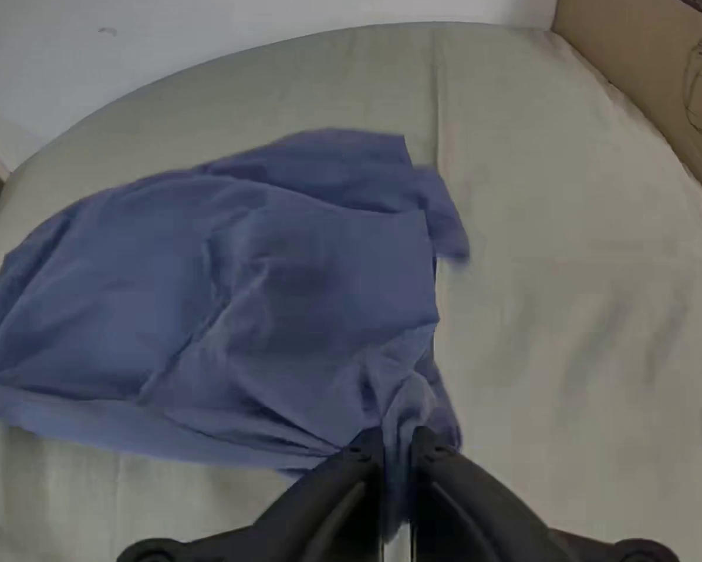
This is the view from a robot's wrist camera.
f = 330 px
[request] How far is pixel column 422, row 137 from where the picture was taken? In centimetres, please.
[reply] 30.6 centimetres or so.
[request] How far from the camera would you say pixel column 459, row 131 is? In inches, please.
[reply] Somewhere near 12.0 inches.
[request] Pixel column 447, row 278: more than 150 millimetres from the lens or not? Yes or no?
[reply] yes
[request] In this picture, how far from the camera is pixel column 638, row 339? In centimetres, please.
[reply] Close to 17.4 centimetres.
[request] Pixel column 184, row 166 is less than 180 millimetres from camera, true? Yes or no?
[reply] no
